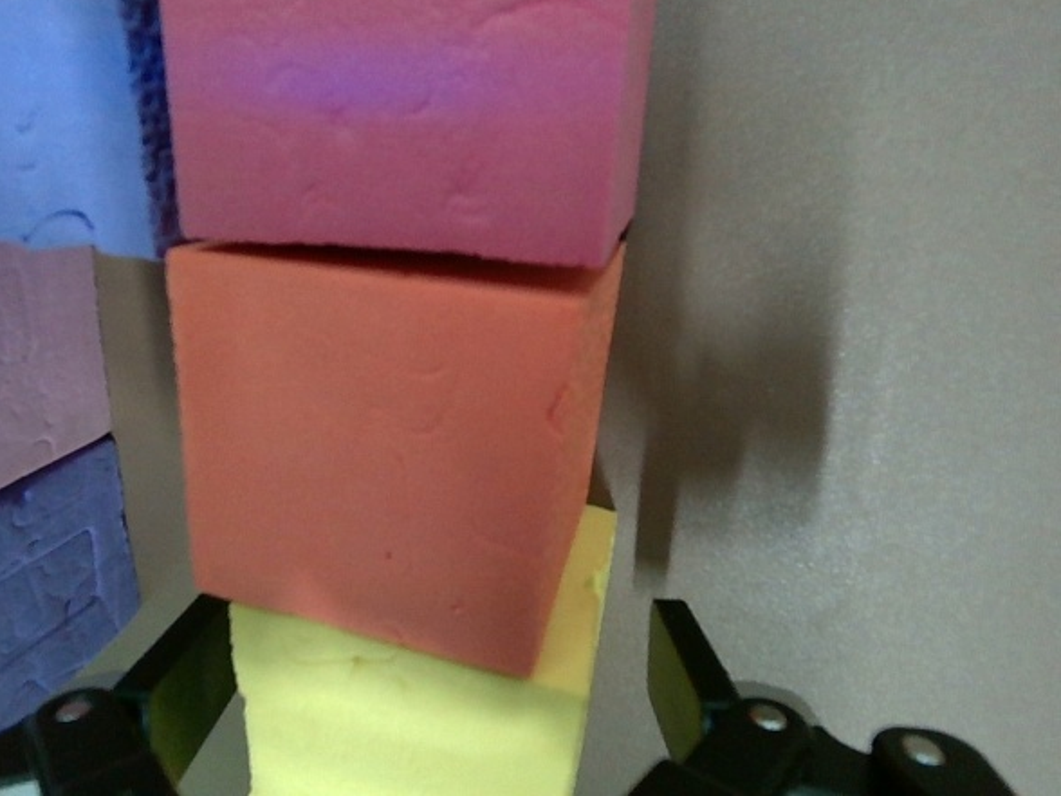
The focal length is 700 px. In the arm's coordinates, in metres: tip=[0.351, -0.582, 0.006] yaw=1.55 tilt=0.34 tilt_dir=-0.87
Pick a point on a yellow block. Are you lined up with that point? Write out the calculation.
Yellow block: pixel (410, 717)
Spot straight below the gripper: (445, 634)
Error right in the picture ~ 0.008 m, after correcting for the viewing angle (in raw pixels, the point is left of the landing spot)
Error up in the picture ~ 0.017 m, after correcting for the viewing angle (in raw pixels, the point is below the landing spot)
Picture right, in the arm's axes = (cos(yaw), sin(yaw)) = (cos(1.55), sin(1.55)) = (0.021, 1.000)
Picture up, in the arm's axes = (-sin(yaw), cos(yaw)) = (-1.000, 0.021)
Move = error right * picture right + error up * picture up = 0.008 * (0.021, 1.000) + 0.017 * (-1.000, 0.021) = (-0.017, 0.008) m
Goal = tip + move = (0.351, -0.582) + (-0.017, 0.008) = (0.334, -0.574) m
Distance to move = sqrt((-0.017)**2 + 0.008**2) = 0.019 m
Lined up (within 0.02 m)? 0.019 < 0.02, so yes
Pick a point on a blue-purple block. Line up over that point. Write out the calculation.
Blue-purple block: pixel (15, 74)
Spot straight below the gripper: (445, 634)
Error right in the picture ~ -0.045 m
Error up in the picture ~ 0.120 m
Picture right, in the arm's axes = (cos(yaw), sin(yaw)) = (cos(1.55), sin(1.55)) = (0.021, 1.000)
Picture up, in the arm's axes = (-sin(yaw), cos(yaw)) = (-1.000, 0.021)
Move = error right * picture right + error up * picture up = -0.045 * (0.021, 1.000) + 0.120 * (-1.000, 0.021) = (-0.121, -0.042) m
Goal = tip + move = (0.351, -0.582) + (-0.121, -0.042) = (0.230, -0.624) m
Distance to move = sqrt((-0.121)**2 + (-0.042)**2) = 0.128 m
Lined up before moving (within 0.02 m)? 0.128 >= 0.02, so no
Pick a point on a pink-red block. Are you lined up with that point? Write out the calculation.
Pink-red block: pixel (396, 85)
Spot straight below the gripper: (445, 634)
Error right in the picture ~ 0.013 m, after correcting for the viewing angle (in raw pixels, the point is left of the landing spot)
Error up in the picture ~ 0.116 m
Picture right, in the arm's axes = (cos(yaw), sin(yaw)) = (cos(1.55), sin(1.55)) = (0.021, 1.000)
Picture up, in the arm's axes = (-sin(yaw), cos(yaw)) = (-1.000, 0.021)
Move = error right * picture right + error up * picture up = 0.013 * (0.021, 1.000) + 0.116 * (-1.000, 0.021) = (-0.116, 0.015) m
Goal = tip + move = (0.351, -0.582) + (-0.116, 0.015) = (0.235, -0.567) m
Distance to move = sqrt((-0.116)**2 + 0.015**2) = 0.117 m
Lined up (within 0.02 m)? 0.117 >= 0.02, so no
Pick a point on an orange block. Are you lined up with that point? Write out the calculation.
Orange block: pixel (385, 455)
Spot straight below the gripper: (445, 634)
Error right in the picture ~ 0.008 m, after correcting for the viewing angle (in raw pixels, the point is left of the landing spot)
Error up in the picture ~ 0.067 m
Picture right, in the arm's axes = (cos(yaw), sin(yaw)) = (cos(1.55), sin(1.55)) = (0.021, 1.000)
Picture up, in the arm's axes = (-sin(yaw), cos(yaw)) = (-1.000, 0.021)
Move = error right * picture right + error up * picture up = 0.008 * (0.021, 1.000) + 0.067 * (-1.000, 0.021) = (-0.067, 0.009) m
Goal = tip + move = (0.351, -0.582) + (-0.067, 0.009) = (0.284, -0.573) m
Distance to move = sqrt((-0.067)**2 + 0.009**2) = 0.068 m
Lined up (within 0.02 m)? 0.068 >= 0.02, so no
